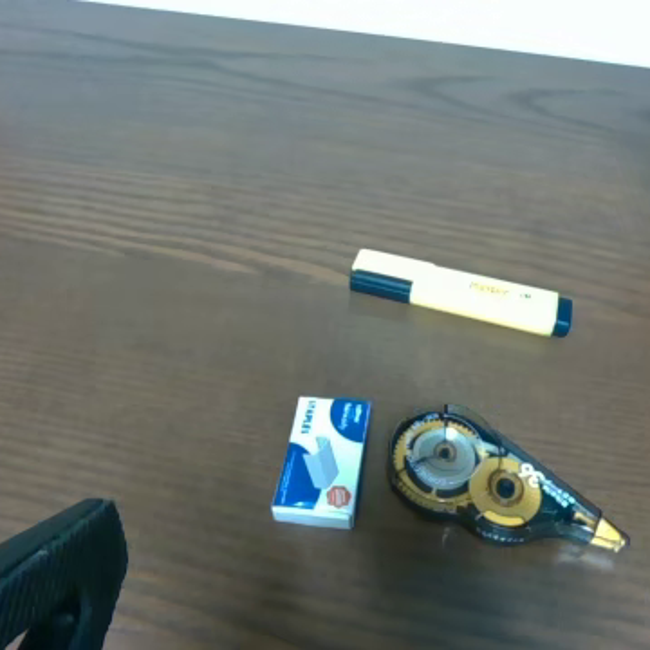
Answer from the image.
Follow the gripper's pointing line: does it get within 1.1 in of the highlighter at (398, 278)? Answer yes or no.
no
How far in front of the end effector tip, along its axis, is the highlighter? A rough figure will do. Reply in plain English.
Along the gripper's pointing direction, the highlighter lies ahead of the fingertips by 9 in.
